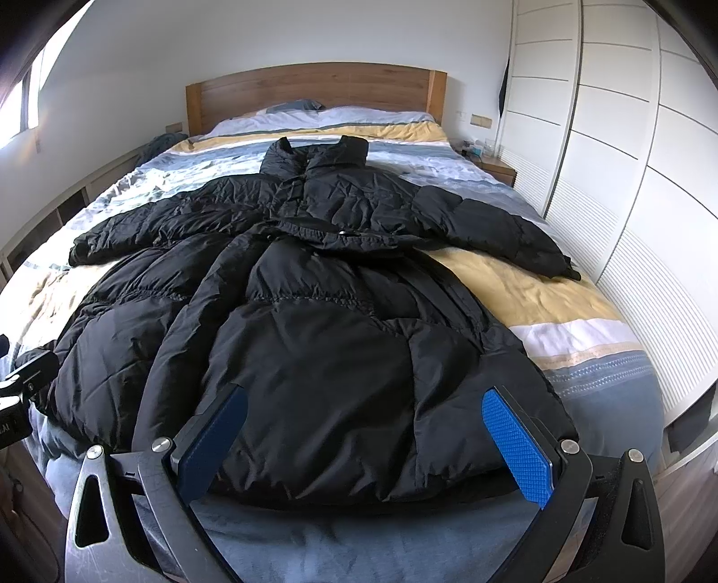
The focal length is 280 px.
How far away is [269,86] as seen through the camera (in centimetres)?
137.7

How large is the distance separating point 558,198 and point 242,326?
1.67 m

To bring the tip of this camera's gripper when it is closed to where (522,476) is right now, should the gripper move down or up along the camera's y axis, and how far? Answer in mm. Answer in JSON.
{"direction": "down", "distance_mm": 18}

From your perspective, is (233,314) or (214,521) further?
(233,314)

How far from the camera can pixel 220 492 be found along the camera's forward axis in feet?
0.44

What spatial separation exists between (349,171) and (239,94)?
167.0 centimetres

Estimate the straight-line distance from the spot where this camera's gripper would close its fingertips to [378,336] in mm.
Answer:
117

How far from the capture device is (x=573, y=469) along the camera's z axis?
4.9cm

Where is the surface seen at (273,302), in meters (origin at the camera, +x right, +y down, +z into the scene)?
(-0.091, -0.004, 0.260)

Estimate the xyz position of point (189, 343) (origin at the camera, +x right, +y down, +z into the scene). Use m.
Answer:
(-0.147, 0.031, 0.193)

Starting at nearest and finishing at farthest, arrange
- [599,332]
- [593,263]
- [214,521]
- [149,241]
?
[214,521]
[599,332]
[149,241]
[593,263]

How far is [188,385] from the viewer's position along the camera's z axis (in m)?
0.17

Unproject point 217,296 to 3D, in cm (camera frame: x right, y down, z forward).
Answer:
(-14.6, -0.9, 24.2)

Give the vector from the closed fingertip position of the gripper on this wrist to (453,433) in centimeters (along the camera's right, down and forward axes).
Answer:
(5.7, 4.8, 3.4)

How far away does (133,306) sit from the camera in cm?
22.7

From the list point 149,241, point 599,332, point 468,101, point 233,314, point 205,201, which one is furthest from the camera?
point 468,101

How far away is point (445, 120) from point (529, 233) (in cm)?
174.0

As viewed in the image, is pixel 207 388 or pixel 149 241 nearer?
pixel 207 388

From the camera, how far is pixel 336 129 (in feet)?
4.37

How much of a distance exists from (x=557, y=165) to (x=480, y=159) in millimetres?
549

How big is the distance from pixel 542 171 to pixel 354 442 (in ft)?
5.94

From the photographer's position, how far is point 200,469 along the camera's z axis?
0.201 feet

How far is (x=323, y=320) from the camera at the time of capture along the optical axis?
0.24 metres

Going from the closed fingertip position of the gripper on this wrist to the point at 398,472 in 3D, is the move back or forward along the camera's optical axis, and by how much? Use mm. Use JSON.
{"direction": "forward", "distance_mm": 23}

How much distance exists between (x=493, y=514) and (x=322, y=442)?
0.16m

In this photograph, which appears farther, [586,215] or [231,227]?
[586,215]

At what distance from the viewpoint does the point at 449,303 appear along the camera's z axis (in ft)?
1.02
